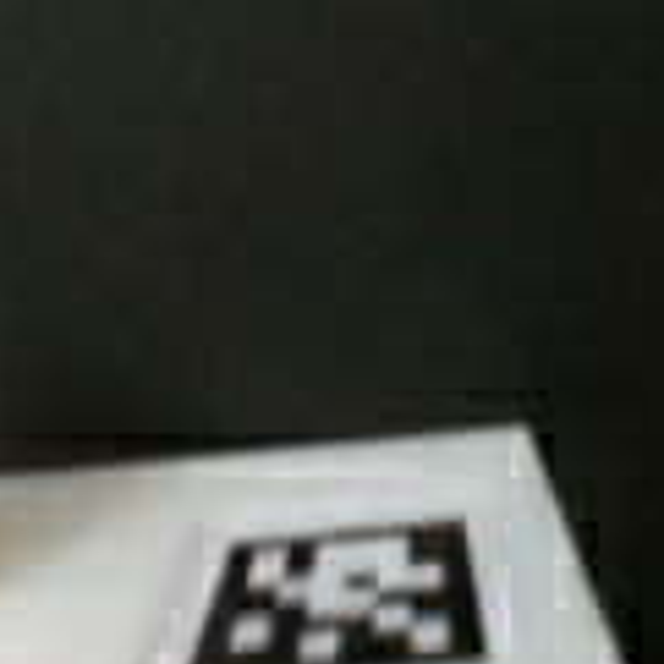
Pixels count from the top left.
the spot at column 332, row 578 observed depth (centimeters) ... 7
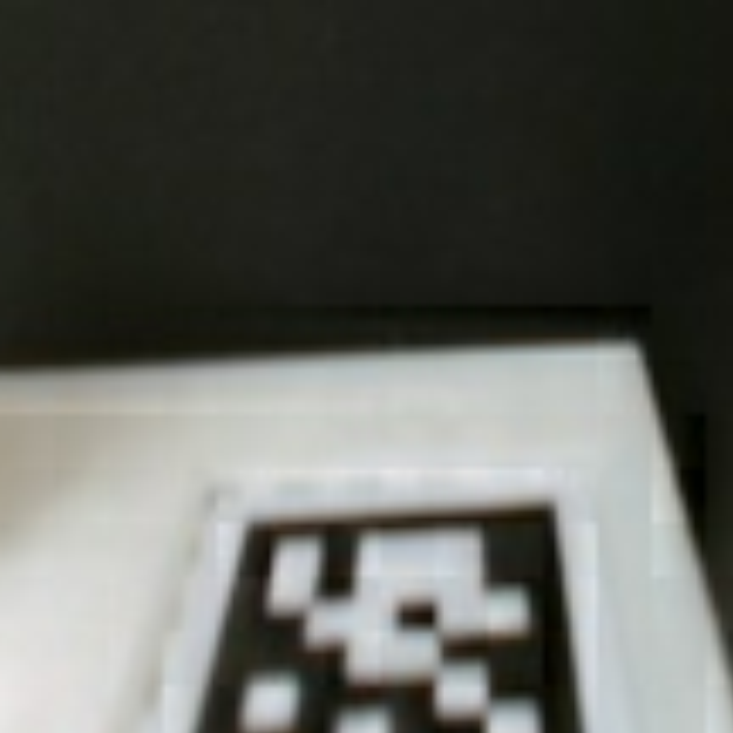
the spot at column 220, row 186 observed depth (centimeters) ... 9
